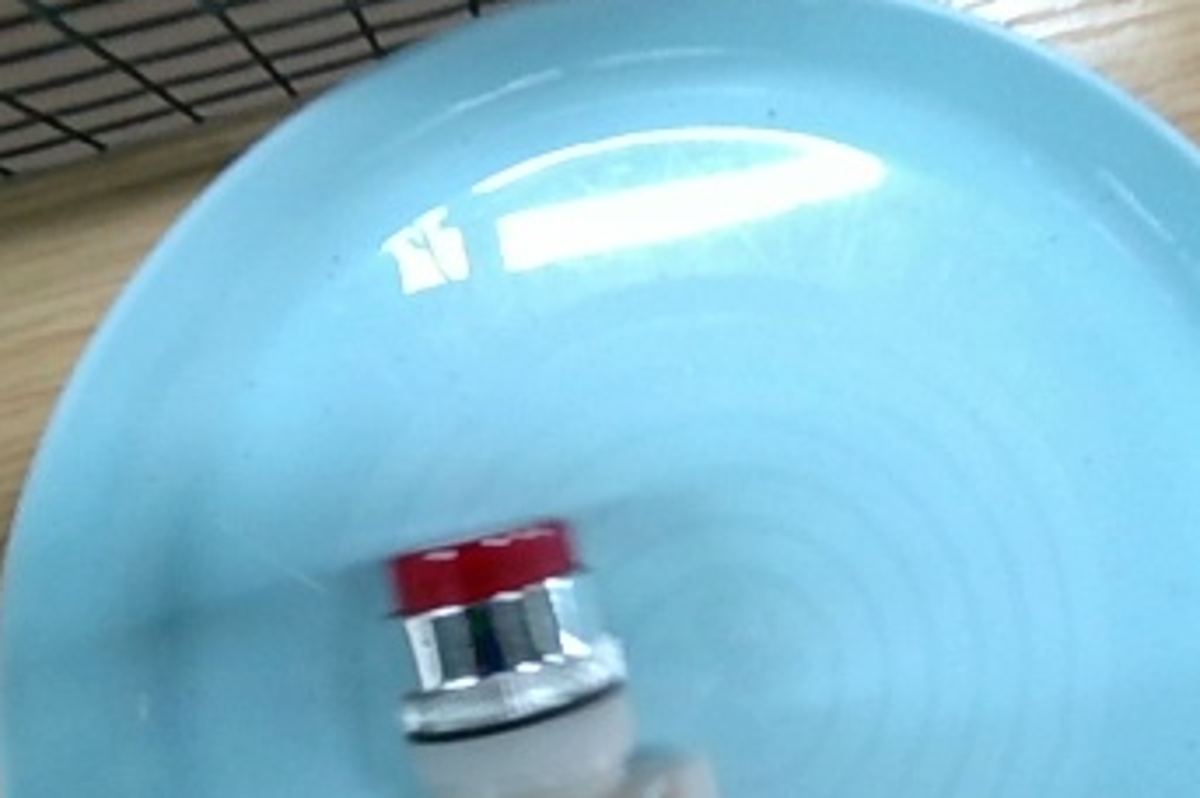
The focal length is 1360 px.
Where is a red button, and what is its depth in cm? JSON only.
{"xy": [467, 572], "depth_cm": 17.1}
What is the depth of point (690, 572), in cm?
19.6
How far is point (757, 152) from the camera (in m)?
0.190
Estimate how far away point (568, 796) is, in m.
0.168
